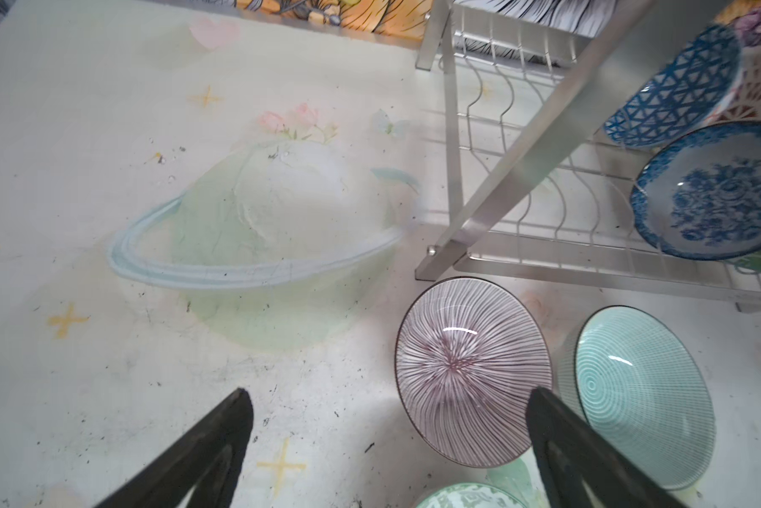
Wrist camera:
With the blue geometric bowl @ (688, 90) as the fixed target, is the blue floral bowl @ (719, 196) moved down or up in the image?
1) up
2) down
1) up
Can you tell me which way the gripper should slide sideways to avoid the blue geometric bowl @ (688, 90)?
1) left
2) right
1) left
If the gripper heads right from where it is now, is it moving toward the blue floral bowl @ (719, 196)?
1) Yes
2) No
1) Yes
